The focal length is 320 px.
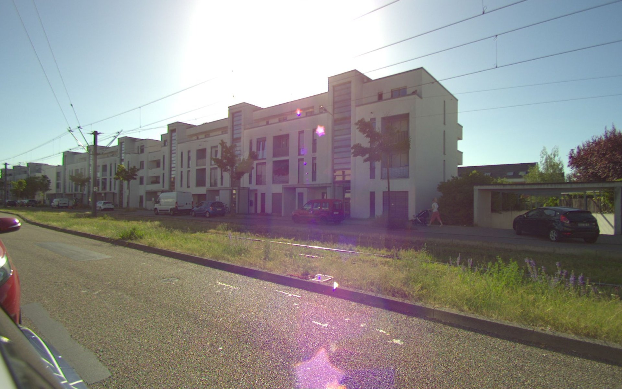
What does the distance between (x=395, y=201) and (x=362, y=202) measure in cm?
298

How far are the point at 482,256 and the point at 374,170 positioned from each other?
19138 millimetres

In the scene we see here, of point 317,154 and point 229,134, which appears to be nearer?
point 317,154

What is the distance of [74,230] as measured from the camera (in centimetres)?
1391

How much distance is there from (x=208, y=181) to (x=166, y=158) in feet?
39.4

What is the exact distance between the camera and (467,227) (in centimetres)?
1959

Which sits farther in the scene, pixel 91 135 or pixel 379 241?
pixel 91 135

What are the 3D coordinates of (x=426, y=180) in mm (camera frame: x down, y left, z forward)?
(-1051, -10156, 27304)

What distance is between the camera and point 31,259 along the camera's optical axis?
7.92 meters

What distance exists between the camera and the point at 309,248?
1056 cm

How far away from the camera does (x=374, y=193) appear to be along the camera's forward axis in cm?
2779

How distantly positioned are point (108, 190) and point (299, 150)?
163ft

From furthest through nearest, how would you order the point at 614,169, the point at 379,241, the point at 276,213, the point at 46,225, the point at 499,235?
the point at 276,213 → the point at 614,169 → the point at 46,225 → the point at 499,235 → the point at 379,241

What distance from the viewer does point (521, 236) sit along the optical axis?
608 inches

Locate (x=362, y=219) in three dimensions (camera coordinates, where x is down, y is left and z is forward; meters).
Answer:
(2.18, -4.94, 28.23)

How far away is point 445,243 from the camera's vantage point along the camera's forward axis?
1164 centimetres

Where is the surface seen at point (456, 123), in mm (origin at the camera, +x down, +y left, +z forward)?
(-7228, -16101, 34651)

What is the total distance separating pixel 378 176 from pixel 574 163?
54.4ft

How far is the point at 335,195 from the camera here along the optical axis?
87.7 feet

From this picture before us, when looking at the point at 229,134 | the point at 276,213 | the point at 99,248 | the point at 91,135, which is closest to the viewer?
the point at 99,248

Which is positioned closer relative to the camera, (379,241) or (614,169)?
(379,241)

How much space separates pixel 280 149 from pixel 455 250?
88.0 ft

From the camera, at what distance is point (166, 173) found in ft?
167
